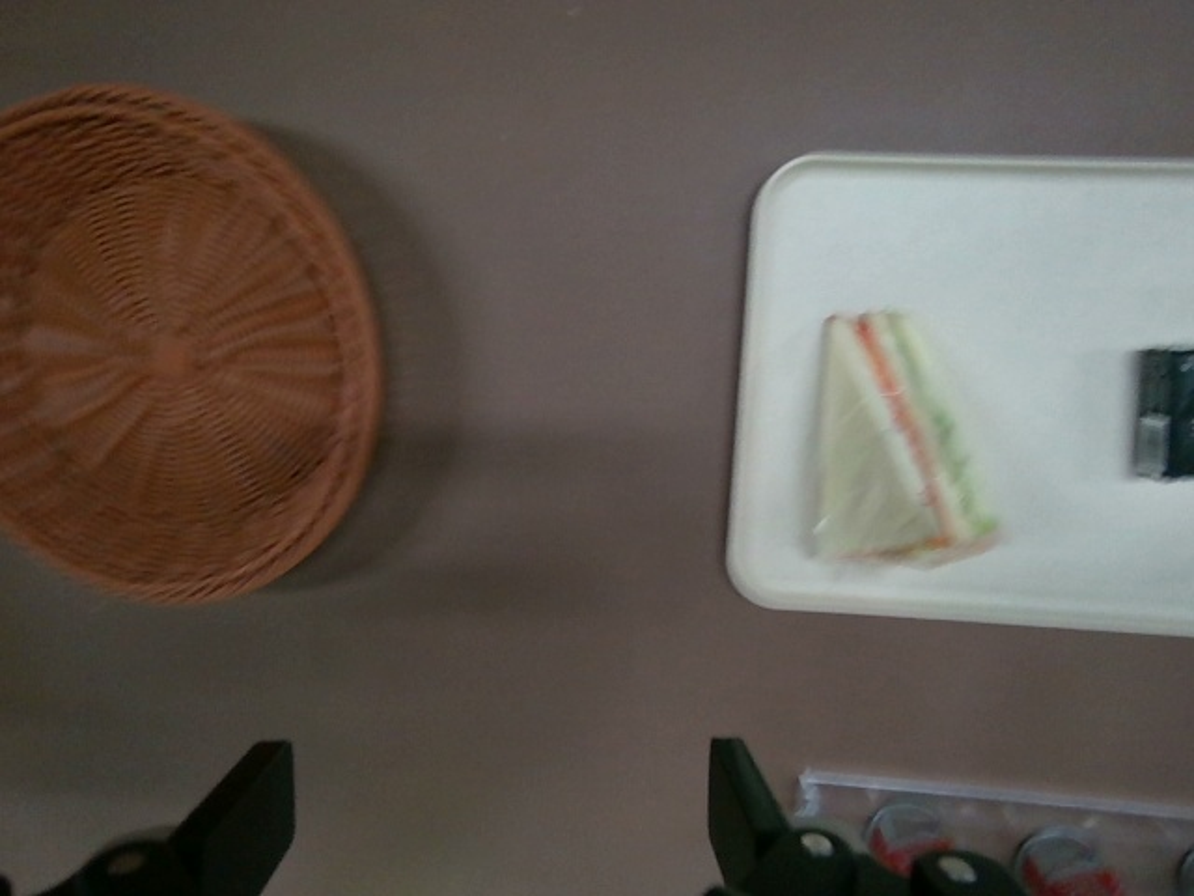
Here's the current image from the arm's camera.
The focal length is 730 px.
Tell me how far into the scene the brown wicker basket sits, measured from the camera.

Depth: 18.1 inches.

